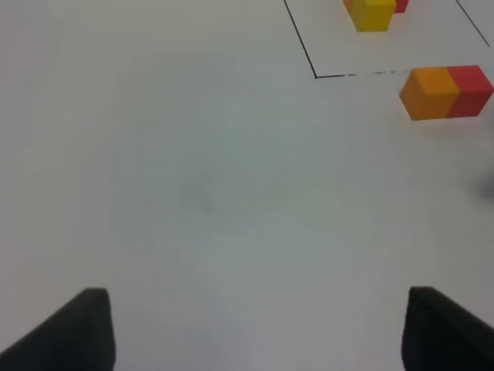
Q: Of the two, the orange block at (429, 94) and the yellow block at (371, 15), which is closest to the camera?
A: the orange block
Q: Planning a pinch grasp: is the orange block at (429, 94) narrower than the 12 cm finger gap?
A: yes
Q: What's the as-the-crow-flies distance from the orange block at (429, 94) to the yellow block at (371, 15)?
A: 16.1 cm
